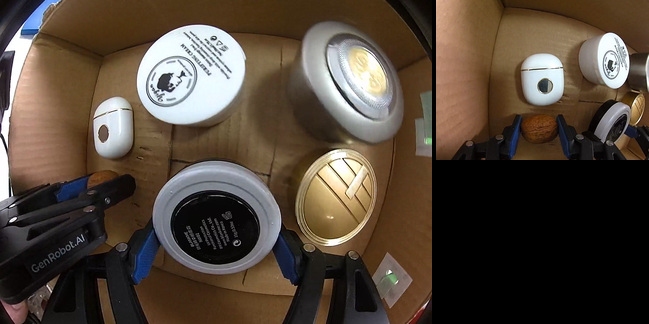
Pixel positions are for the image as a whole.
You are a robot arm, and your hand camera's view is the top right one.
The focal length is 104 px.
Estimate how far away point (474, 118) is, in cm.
8.3
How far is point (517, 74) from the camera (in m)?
0.118
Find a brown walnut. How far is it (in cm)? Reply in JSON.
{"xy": [539, 129], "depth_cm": 9.3}
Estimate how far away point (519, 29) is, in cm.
10.9
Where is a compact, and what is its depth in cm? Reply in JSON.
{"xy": [612, 124], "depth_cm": 8.8}
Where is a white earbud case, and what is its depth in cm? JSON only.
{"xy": [542, 83], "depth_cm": 9.9}
